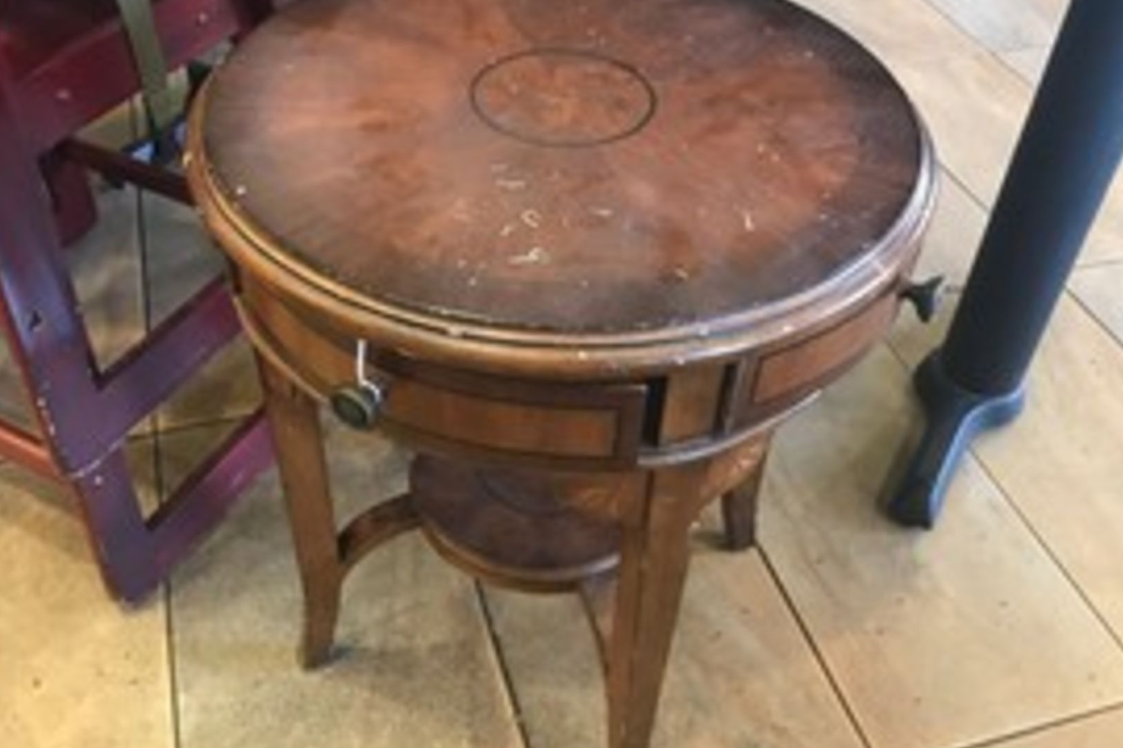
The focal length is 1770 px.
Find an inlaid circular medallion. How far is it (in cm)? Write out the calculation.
Position in the image: (562, 98)
Edge pixels: (471, 93), (654, 103)
Apparent size = √((654 - 471)² + (103 - 93)²) = 183 px
Real size ≈ 15.3 cm
Depth = focal length × real size / apparent size = 1770 × 15.3 / 183 = 148.0 cm
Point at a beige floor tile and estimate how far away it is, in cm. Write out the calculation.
Position in the image: (924, 591)
Edge pixels: (784, 427), (1040, 719)
Apparent size = √((1040 - 784)² + (719 - 427)²) = 388 px
Real size ≈ 43.5 cm
Depth = focal length × real size / apparent size = 1770 × 43.5 / 388 = 198.4 cm
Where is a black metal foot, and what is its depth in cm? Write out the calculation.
Position in the image: (942, 440)
Edge pixels: (901, 523), (968, 391)
Apparent size = √((968 - 901)² + (523 - 391)²) = 148 px
Real size ≈ 17.6 cm
Depth = focal length × real size / apparent size = 1770 × 17.6 / 148 = 210.5 cm
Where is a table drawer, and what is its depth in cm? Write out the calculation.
Position in the image: (461, 397)
Edge pixels: (249, 330), (637, 449)
Apparent size = √((637 - 249)² + (449 - 330)²) = 406 px
Real size ≈ 31.2 cm
Depth = focal length × real size / apparent size = 1770 × 31.2 / 406 = 136.0 cm
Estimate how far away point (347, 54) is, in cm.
151.6
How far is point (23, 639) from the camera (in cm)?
188.4
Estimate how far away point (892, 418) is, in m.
2.214
